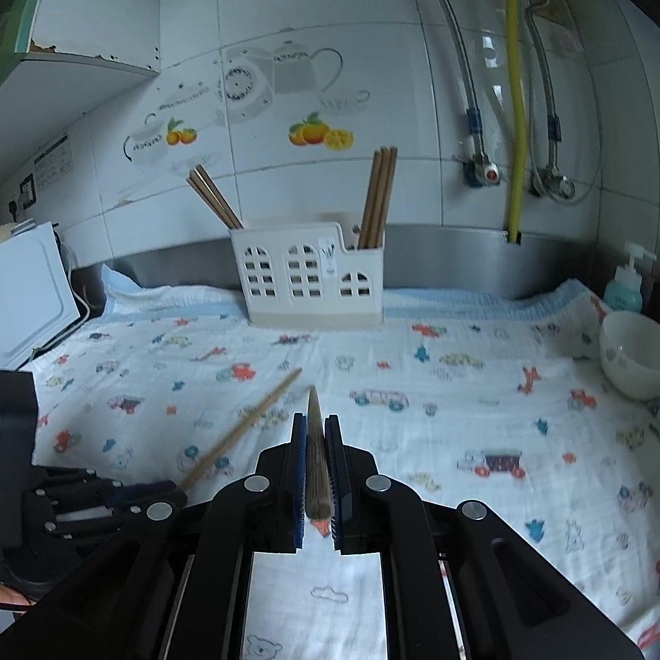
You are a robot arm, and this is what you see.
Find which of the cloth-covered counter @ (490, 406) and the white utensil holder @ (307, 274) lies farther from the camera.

The white utensil holder.

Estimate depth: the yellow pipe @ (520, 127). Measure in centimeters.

Roughly 29.8 centimeters.

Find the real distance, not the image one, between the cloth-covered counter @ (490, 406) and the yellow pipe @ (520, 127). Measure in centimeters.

Roughly 40.6 centimeters.

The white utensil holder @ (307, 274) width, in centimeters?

Roughly 18.8 centimeters.

